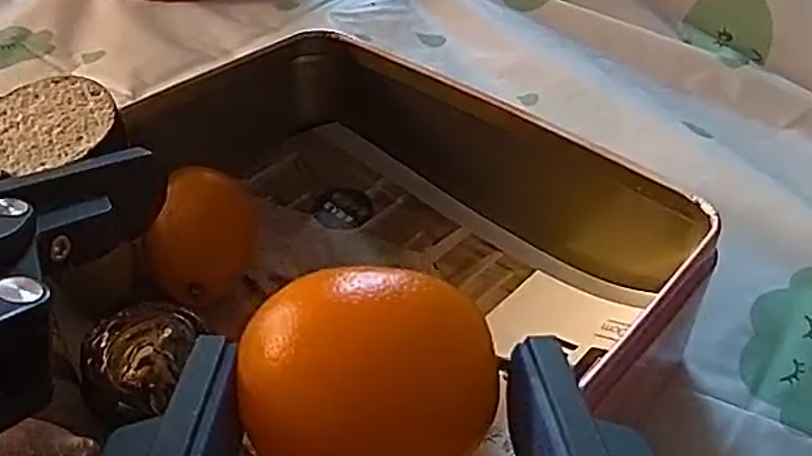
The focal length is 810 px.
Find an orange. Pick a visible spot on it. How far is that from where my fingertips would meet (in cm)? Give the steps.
Where the fingertips would meet: pixel (376, 370), depth ≈ 12.9 cm
Orange: pixel (364, 371), depth ≈ 10.4 cm
Forward = object depth − fingertip depth = 10.4 − 12.9 = -2.5 cm
Right of the fingertips ≈ -0.2 cm
Down from the fingertips ≈ -0.7 cm
Straight-line distance = √(forward² + right² + down²) = √((-2.5)² + (-0.2)² + (-0.7)²) = 2.6 cm
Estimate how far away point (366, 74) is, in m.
0.261
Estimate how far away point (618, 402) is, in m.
0.159
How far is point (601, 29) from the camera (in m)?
0.352
